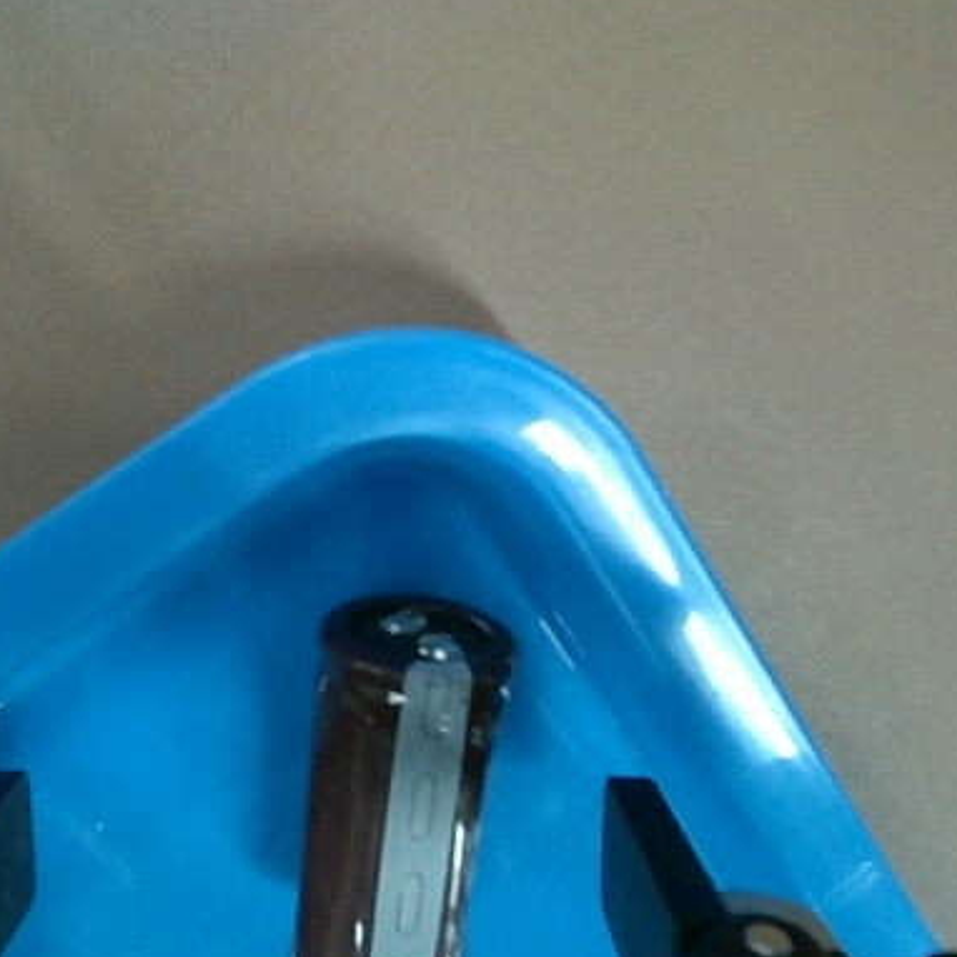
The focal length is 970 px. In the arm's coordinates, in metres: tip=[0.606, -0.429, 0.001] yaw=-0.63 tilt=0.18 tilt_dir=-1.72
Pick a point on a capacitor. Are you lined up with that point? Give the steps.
Capacitor: pixel (404, 817)
Where the gripper would land: (317, 828)
Error right in the picture ≈ 0.013 m
Error up in the picture ≈ 0.018 m
Picture right, in the arm's axes = (cos(yaw), sin(yaw)) = (cos(-0.63), sin(-0.63)) = (0.808, -0.589)
Picture up, in the arm's axes = (-sin(yaw), cos(yaw)) = (0.589, 0.808)
Move = error right × picture right + error up × picture up = 0.013 × (0.808, -0.589) + 0.018 × (0.589, 0.808) = (0.021, 0.007) m
Target = tip + move = (0.606, -0.429) + (0.021, 0.007) = (0.627, -0.422) m
Length of the move = √(0.021² + 0.007²) = 0.022 m
Lined up (within 0.02 m)? 0.022 ≥ 0.02, so no
